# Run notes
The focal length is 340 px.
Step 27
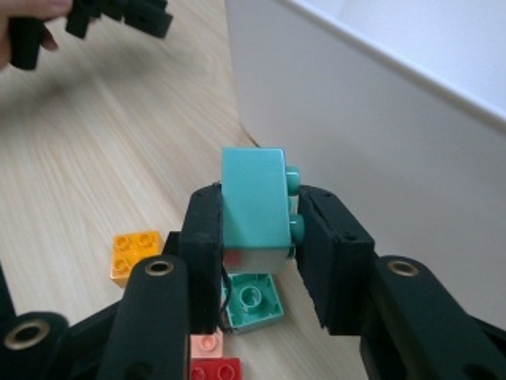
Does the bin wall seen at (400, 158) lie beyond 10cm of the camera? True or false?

true

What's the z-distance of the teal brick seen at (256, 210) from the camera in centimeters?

10.1cm

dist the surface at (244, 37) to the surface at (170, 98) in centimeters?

15.3cm

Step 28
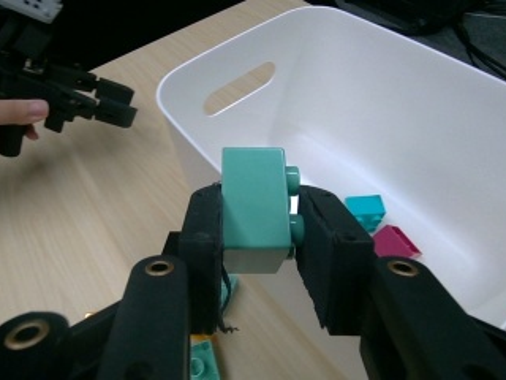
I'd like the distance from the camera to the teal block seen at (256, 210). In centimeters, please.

10.1cm

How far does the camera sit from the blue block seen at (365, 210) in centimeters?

30.8cm

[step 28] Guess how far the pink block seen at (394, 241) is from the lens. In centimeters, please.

29.3cm

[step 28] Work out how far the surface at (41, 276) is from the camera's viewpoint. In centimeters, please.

31.3cm

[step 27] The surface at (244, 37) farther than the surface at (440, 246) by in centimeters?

3.0cm

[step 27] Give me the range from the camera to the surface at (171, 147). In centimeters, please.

29.9cm

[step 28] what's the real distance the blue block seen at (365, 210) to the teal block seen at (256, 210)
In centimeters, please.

22.9cm

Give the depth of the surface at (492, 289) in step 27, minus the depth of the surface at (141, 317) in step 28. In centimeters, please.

10.7cm

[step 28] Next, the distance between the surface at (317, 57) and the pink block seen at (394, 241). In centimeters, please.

17.9cm

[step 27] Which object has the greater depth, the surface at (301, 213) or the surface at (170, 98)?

the surface at (170, 98)

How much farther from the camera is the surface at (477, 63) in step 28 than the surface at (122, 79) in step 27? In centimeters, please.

112.1cm

